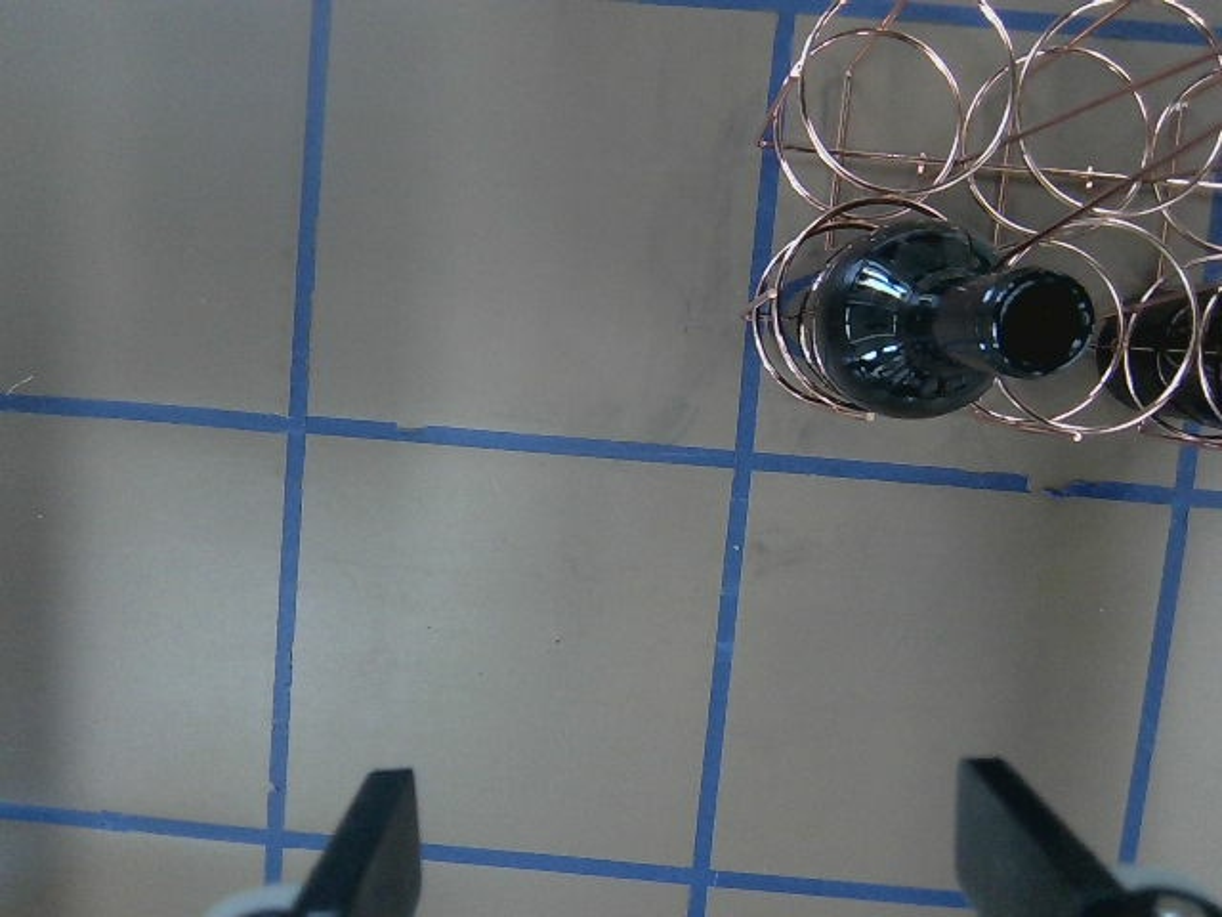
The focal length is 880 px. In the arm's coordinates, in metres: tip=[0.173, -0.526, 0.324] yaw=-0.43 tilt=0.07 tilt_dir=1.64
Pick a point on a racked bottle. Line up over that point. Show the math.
Racked bottle: at (890, 323)
Going straight down, the gripper lands at: (658, 544)
Error right in the picture ≈ 0.076 m
Error up in the picture ≈ 0.099 m
Picture right, in the arm's axes = (cos(yaw), sin(yaw)) = (cos(-0.43), sin(-0.43)) = (0.909, -0.417)
Picture up, in the arm's axes = (-sin(yaw), cos(yaw)) = (0.417, 0.909)
Move = error right * picture right + error up * picture up = 0.076 * (0.909, -0.417) + 0.099 * (0.417, 0.909) = (0.110, 0.058) m
Target = tip + move = (0.173, -0.526) + (0.110, 0.058) = (0.283, -0.468) m
Length of the move = sqrt(0.110^2 + 0.058^2) = 0.124 m
Lined up before the move (within 0.02 m)? 0.124 >= 0.02, so no
